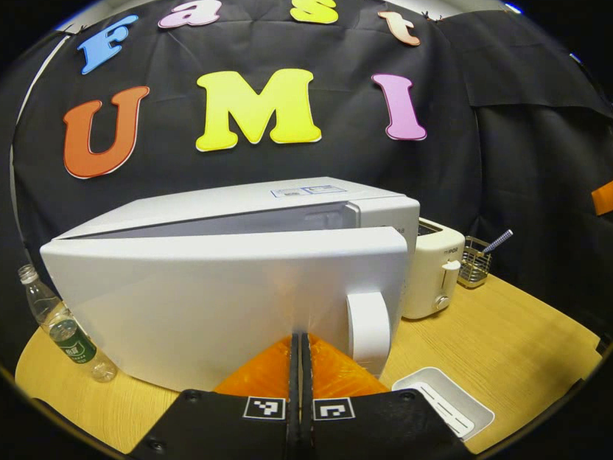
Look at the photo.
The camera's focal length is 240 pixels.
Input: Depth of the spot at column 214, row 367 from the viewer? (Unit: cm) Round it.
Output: Roughly 15 centimetres.
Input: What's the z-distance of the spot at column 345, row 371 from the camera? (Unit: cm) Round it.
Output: I'd estimate 9 centimetres.
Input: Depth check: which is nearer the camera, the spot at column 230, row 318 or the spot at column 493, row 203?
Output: The spot at column 230, row 318 is closest.
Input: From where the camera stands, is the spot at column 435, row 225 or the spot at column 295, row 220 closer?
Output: Closer: the spot at column 295, row 220
